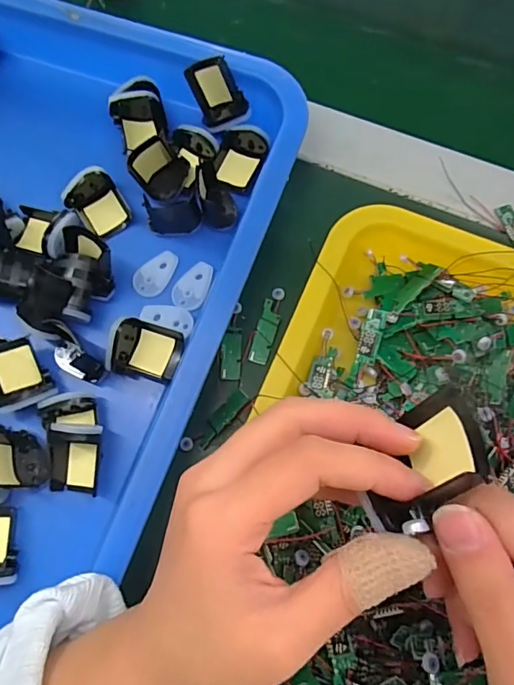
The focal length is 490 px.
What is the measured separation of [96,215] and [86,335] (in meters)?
0.091

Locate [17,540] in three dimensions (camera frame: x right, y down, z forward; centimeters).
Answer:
(-14.4, 11.9, 29.3)

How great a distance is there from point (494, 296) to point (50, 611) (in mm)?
296

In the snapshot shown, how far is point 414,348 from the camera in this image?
30.3 centimetres

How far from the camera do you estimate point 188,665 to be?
157mm

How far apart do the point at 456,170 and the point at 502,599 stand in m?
0.290

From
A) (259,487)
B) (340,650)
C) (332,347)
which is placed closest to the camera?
(259,487)

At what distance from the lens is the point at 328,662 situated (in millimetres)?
239

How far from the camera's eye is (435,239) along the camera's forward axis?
12.12 inches

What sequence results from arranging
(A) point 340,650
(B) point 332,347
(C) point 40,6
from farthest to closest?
(C) point 40,6 > (B) point 332,347 > (A) point 340,650

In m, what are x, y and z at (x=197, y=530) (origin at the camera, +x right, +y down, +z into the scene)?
(-0.018, 0.058, 0.151)

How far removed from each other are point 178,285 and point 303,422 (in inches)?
7.43

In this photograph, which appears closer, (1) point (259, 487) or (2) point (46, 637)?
(1) point (259, 487)

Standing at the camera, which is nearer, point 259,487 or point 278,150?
point 259,487

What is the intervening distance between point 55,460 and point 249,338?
0.141m

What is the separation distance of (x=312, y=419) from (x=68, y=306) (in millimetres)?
204

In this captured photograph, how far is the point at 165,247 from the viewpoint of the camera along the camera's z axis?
1.110 feet

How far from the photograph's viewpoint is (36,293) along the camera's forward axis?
312mm

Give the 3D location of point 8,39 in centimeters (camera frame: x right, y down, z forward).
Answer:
(-19.0, -23.3, 37.5)

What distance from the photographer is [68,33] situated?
35.3cm

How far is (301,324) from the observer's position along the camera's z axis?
29.5 cm

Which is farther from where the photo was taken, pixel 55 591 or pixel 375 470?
pixel 55 591

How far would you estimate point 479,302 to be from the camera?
0.312 meters
